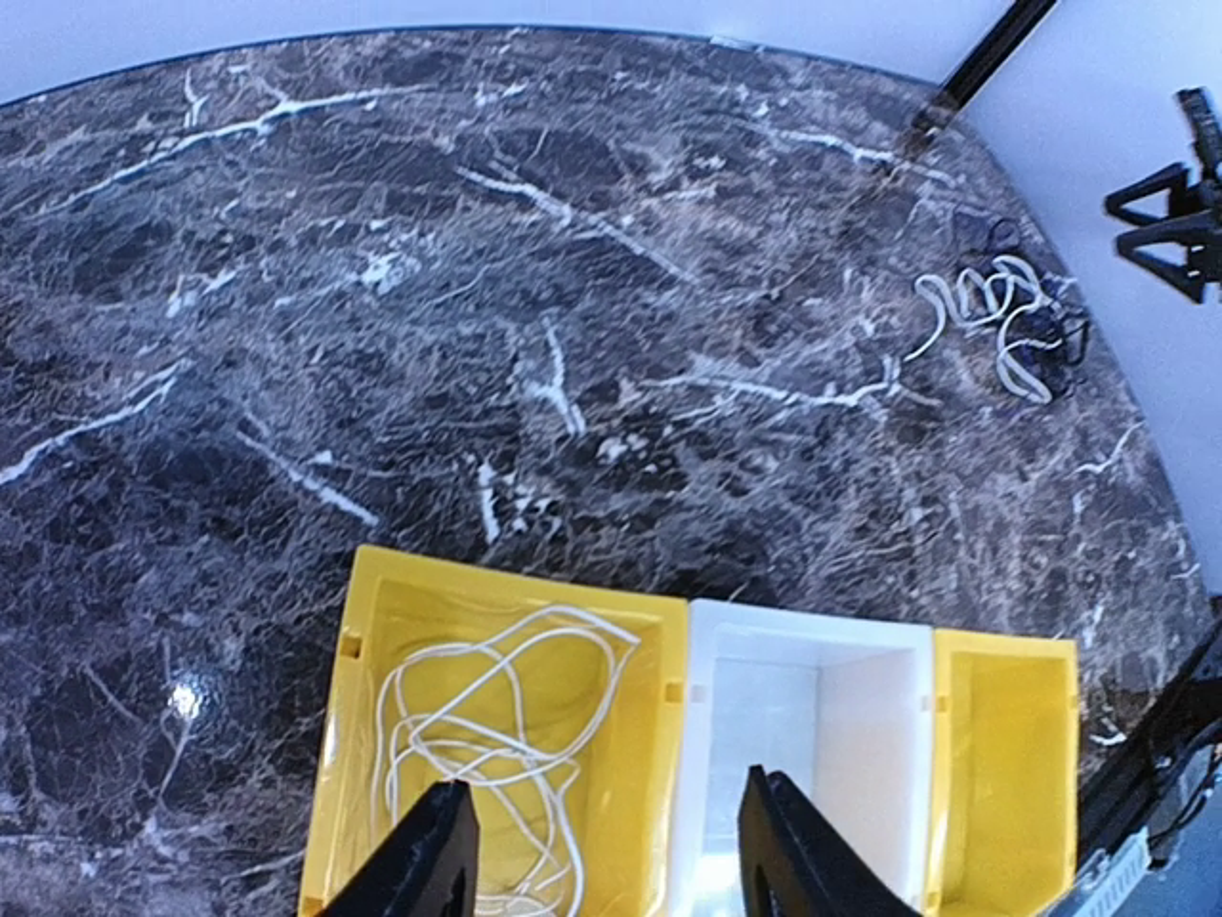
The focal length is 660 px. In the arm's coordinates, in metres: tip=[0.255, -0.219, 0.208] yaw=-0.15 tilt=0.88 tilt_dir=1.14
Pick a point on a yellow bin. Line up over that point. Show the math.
Yellow bin: pixel (422, 597)
Where the gripper would land: (470, 760)
Error right in the picture ≈ -0.026 m
Error up in the picture ≈ 0.060 m
Picture right, in the arm's axes = (cos(yaw), sin(yaw)) = (cos(-0.15), sin(-0.15)) = (0.989, -0.149)
Picture up, in the arm's axes = (-sin(yaw), cos(yaw)) = (0.149, 0.989)
Move = error right * picture right + error up * picture up = -0.026 * (0.989, -0.149) + 0.060 * (0.149, 0.989) = (-0.017, 0.063) m
Target = tip + move = (0.255, -0.219) + (-0.017, 0.063) = (0.238, -0.156) m
Length of the move = sqrt((-0.017)^2 + 0.063^2) = 0.065 m
Already lined up (within 0.02 m)? 0.065 >= 0.02, so no
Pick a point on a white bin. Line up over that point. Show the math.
White bin: pixel (821, 698)
Where the gripper would land: (470, 760)
Error right in the picture ≈ 0.178 m
Error up in the picture ≈ 0.025 m
Picture right, in the arm's axes = (cos(yaw), sin(yaw)) = (cos(-0.15), sin(-0.15)) = (0.989, -0.149)
Picture up, in the arm's axes = (-sin(yaw), cos(yaw)) = (0.149, 0.989)
Move = error right * picture right + error up * picture up = 0.178 * (0.989, -0.149) + 0.025 * (0.149, 0.989) = (0.180, -0.002) m
Target = tip + move = (0.255, -0.219) + (0.180, -0.002) = (0.435, -0.221) m
Length of the move = sqrt(0.180^2 + (-0.002)^2) = 0.180 m
Already lined up (within 0.02 m)? 0.180 >= 0.02, so no
